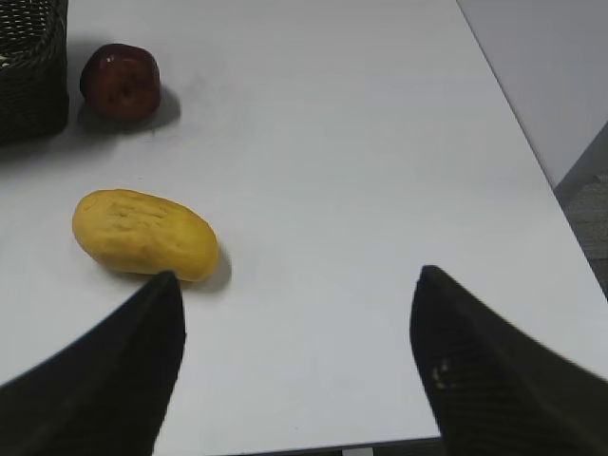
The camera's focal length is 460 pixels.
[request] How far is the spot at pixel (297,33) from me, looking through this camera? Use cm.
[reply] Looks like 57.1 cm.
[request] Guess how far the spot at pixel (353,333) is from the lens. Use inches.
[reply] Roughly 13.6 in from the viewpoint.
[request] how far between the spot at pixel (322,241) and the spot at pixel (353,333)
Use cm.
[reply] It's about 8.3 cm.
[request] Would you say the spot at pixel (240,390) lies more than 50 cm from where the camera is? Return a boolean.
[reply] false
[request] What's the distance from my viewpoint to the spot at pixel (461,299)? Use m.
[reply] Close to 0.100 m.
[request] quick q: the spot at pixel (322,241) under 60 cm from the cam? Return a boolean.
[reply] true
